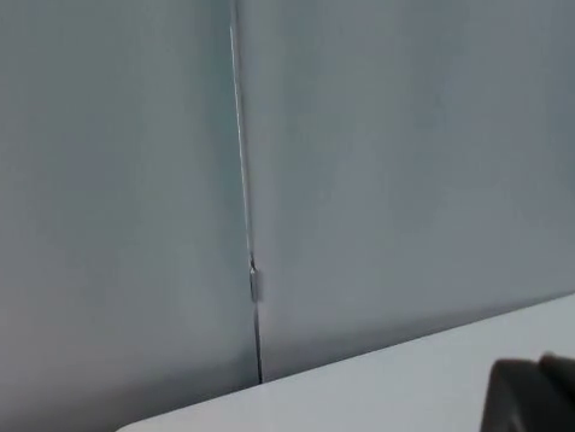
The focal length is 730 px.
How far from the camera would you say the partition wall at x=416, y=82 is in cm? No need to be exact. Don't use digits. fifty-three centimetres
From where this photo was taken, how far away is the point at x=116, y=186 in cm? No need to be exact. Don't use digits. fifty centimetres
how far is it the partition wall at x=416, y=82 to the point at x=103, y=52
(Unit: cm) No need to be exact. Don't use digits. twenty-two centimetres
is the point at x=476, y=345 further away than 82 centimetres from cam no
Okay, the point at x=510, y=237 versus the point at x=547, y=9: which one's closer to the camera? the point at x=547, y=9
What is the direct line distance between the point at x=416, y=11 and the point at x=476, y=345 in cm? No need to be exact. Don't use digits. thirty centimetres
